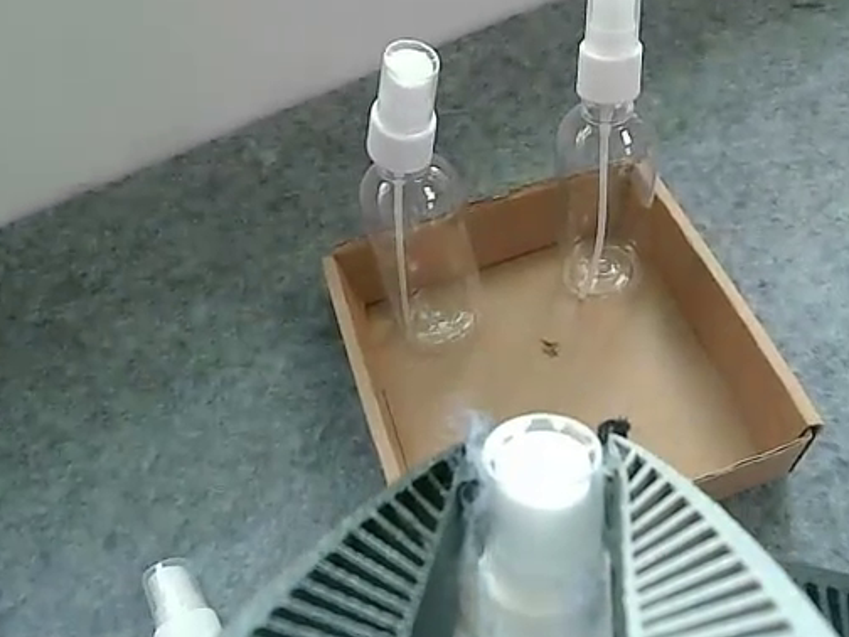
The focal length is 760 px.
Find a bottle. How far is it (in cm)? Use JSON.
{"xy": [413, 198], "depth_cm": 27.2}
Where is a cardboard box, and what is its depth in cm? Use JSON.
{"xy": [672, 356], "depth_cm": 33.7}
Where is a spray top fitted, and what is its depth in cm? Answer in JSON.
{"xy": [403, 128], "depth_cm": 24.4}
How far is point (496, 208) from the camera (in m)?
0.342
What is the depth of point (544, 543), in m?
0.116
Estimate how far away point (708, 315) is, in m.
0.322
